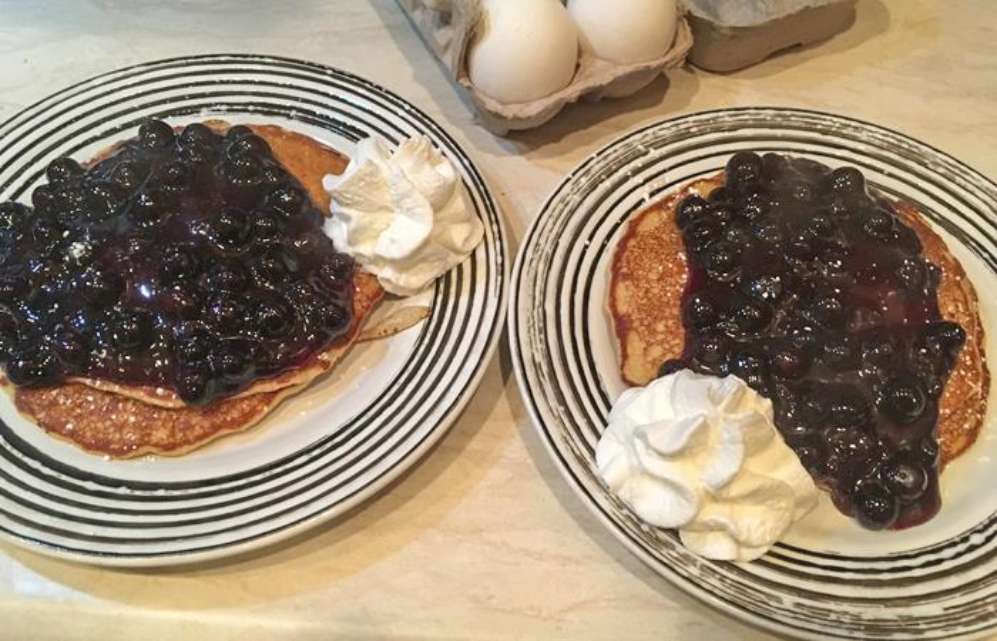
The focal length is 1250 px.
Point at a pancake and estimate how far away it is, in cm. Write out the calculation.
Location: (667, 284)
Opposite edges: (610, 275), (983, 355)
Span in pixels = √((983 - 610)² + (355 - 275)²) = 381 px
Actual span ≈ 17.7 cm
Depth = focal length · actual span / span in pixels = 1250 · 17.7 / 381 = 58.1 cm
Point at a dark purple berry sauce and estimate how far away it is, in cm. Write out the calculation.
Location: (825, 326)
Opposite edges: (734, 155), (925, 520)
Span in pixels = √((925 - 734)² + (520 - 155)²) = 412 px
Actual span ≈ 18.2 cm
Depth = focal length · actual span / span in pixels = 1250 · 18.2 / 412 = 55.2 cm
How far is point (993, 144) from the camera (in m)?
0.68
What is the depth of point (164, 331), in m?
0.56
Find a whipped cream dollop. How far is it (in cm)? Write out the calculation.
Location: (704, 463)
Opposite edges: (613, 406), (795, 520)
Span in pixels = √((795 - 613)² + (520 - 406)²) = 215 px
Actual span ≈ 8.8 cm
Depth = focal length · actual span / span in pixels = 1250 · 8.8 / 215 = 51.2 cm
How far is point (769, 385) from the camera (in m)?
0.54
